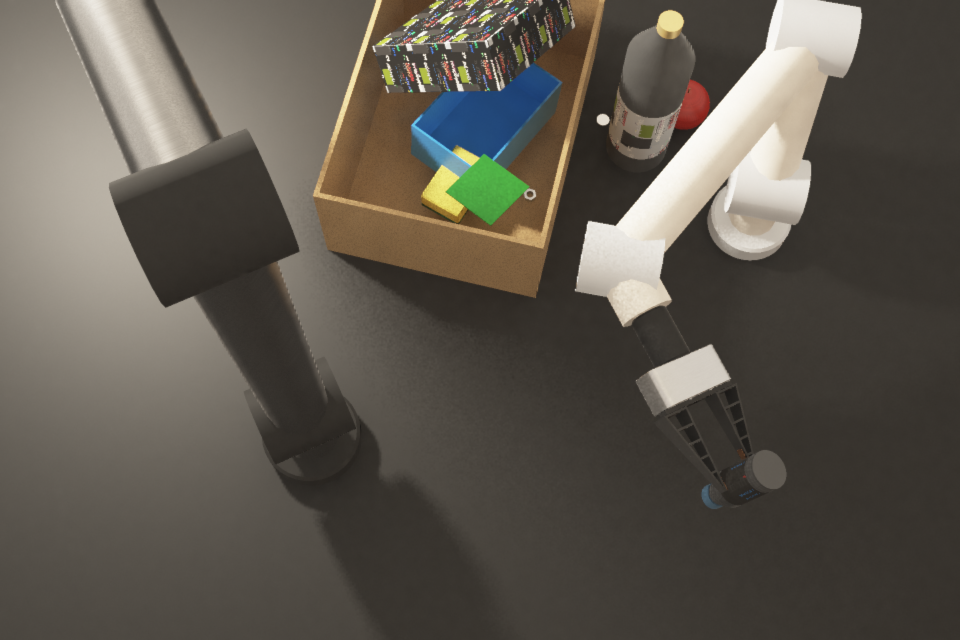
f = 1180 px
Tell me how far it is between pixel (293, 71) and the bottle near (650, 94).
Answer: ~0.56 metres
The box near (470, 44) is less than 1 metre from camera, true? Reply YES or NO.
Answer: NO
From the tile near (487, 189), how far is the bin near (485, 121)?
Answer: ~0.17 metres
